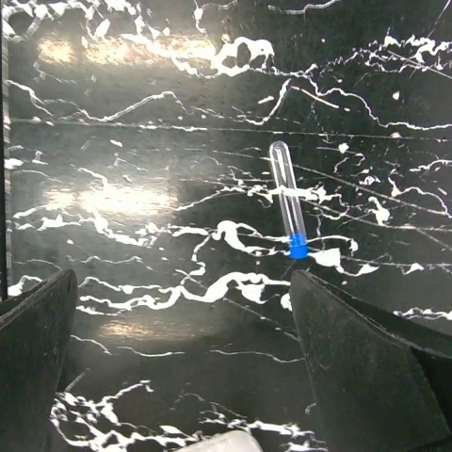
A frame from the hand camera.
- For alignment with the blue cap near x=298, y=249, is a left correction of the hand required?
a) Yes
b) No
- b) No
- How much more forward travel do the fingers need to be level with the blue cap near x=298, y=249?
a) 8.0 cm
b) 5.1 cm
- a) 8.0 cm
